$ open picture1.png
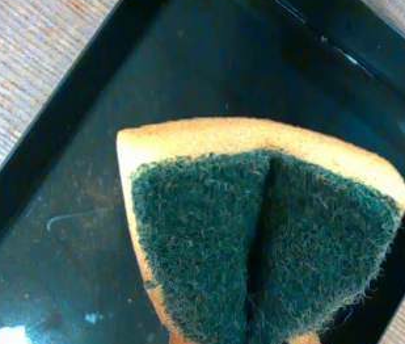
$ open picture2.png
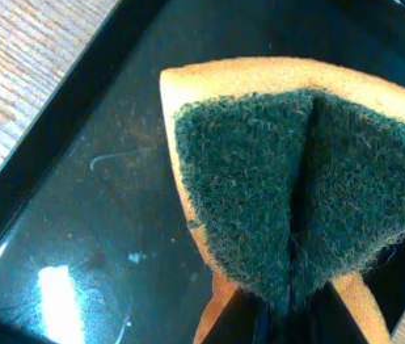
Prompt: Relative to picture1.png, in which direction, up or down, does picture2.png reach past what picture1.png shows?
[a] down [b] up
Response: [a] down

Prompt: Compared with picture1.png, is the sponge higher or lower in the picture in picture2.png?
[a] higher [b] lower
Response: [a] higher

